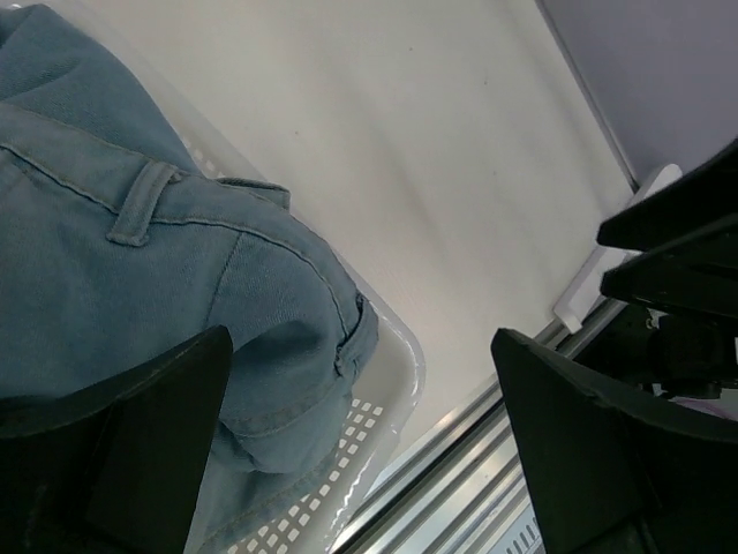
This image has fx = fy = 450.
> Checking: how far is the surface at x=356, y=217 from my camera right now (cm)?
44.1 centimeters
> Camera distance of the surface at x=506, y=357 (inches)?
5.5 inches
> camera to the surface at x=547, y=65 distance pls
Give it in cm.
63.0 centimeters
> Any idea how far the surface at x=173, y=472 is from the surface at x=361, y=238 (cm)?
34.7 centimeters
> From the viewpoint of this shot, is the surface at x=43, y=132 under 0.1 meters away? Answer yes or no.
no
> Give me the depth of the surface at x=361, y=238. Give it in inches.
17.3 inches
